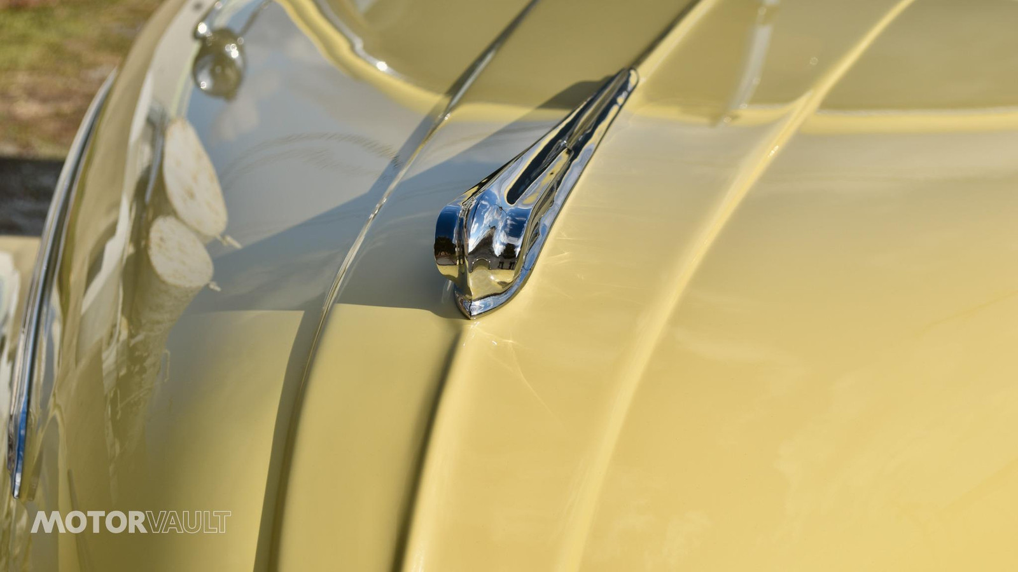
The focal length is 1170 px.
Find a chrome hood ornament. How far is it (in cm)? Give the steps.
Pixel: (520, 204)
Edge pixels: (457, 302), (628, 68)
Apparent span = √((628 − 457)² + (302 − 68)²) = 290 px
Physical span ≈ 24.0 cm
Distance = focal length × physical span / apparent span = 1170 × 24.0 / 290 = 96.8 cm
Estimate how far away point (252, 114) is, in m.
1.219
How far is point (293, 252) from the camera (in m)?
1.054
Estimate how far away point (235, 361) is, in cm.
98.6
